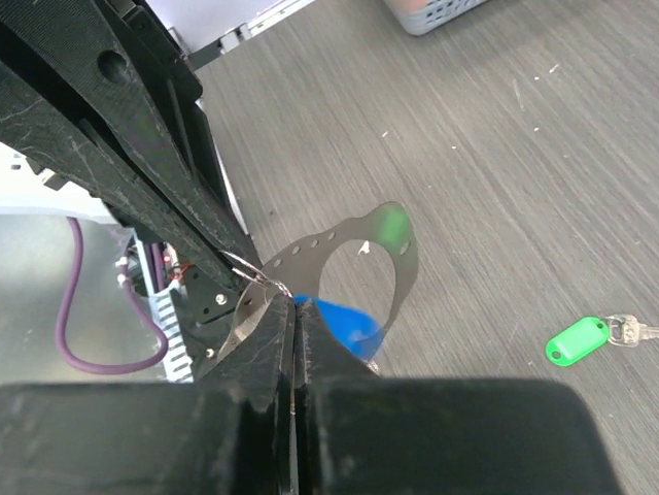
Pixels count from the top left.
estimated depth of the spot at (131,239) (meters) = 0.497
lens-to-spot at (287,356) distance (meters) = 0.094
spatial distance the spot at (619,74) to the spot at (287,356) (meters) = 0.458
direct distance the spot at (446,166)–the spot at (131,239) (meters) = 0.350
